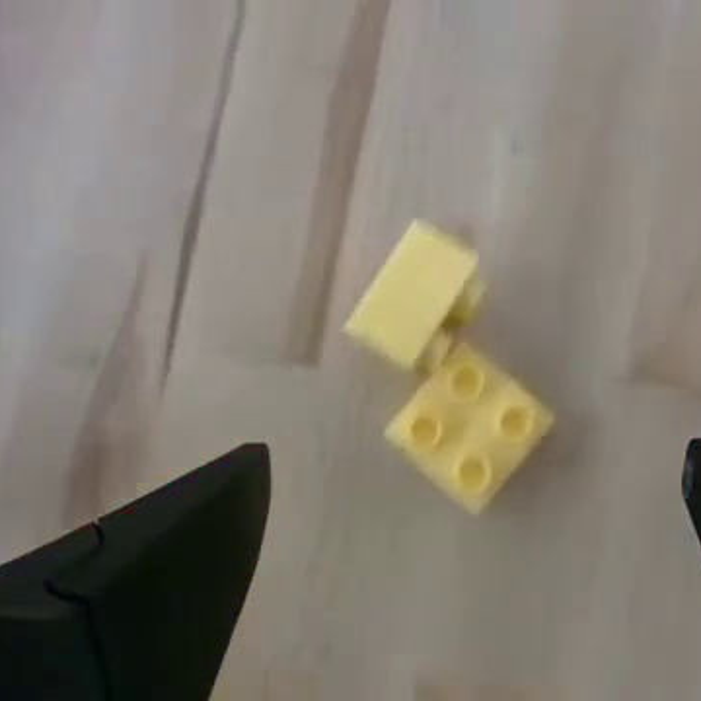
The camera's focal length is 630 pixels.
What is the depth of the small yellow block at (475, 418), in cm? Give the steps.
Actual size ≈ 3.2 cm
Opposite edges: (428, 475), (510, 378)
Apparent size = √((510 − 428)² + (475 − 378)²) = 127 px
Distance from the camera = focal length × actual size ÷ apparent size = 630 × 3.2 ÷ 127 = 15.9 cm
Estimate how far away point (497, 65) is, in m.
0.19
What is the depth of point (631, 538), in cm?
17.7
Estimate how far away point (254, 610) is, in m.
0.18
